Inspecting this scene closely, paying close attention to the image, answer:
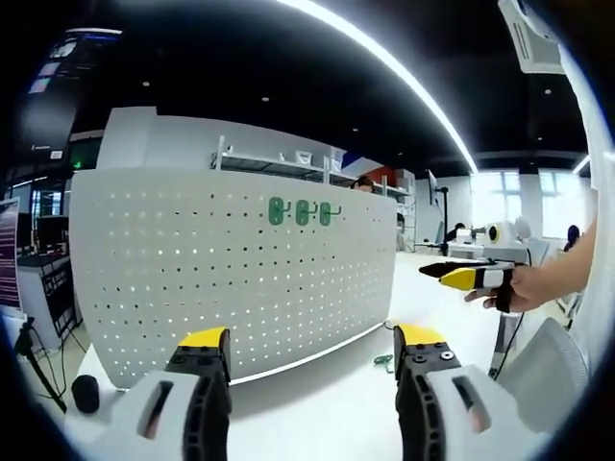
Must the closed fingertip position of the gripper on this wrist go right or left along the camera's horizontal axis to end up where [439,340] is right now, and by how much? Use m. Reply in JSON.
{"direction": "right", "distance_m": 0.066}

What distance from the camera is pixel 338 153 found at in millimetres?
3194

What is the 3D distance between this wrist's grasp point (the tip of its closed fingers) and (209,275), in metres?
0.20

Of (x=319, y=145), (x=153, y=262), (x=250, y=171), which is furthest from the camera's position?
(x=319, y=145)

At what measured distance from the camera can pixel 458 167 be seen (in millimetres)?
4214

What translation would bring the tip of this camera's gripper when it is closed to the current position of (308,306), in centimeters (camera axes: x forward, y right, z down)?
(25.2, 0.0, 8.9)

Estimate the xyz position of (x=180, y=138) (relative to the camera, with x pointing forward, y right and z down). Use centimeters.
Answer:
(212.7, -177.1, -130.4)

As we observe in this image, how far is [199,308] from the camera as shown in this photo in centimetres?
25.7

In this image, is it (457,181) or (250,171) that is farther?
(457,181)

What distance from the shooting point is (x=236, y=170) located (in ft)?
8.45

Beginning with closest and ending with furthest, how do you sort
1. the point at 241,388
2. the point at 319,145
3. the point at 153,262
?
the point at 153,262, the point at 241,388, the point at 319,145

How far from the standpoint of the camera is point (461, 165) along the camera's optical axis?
4104 millimetres

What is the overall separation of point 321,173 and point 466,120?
280.7cm

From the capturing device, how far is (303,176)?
10.346 ft

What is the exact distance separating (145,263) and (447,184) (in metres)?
6.32

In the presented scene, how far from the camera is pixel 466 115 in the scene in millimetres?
2161

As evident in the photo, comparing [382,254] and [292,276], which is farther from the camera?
[382,254]

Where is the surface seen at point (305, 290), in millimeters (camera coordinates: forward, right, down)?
(367, -10, 103)

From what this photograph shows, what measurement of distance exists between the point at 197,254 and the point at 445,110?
3.62m

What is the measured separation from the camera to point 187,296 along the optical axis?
24.7 cm

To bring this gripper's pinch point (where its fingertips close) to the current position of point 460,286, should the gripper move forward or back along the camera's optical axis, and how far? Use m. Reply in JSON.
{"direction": "forward", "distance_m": 0.068}

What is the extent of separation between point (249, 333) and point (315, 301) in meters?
0.14

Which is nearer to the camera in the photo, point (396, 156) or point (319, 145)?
point (319, 145)

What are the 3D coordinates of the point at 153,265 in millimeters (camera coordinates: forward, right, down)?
(216, -215, 42)

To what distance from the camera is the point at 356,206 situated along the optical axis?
0.43m

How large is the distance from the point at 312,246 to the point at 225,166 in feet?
8.04

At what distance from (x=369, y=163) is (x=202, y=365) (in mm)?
4907
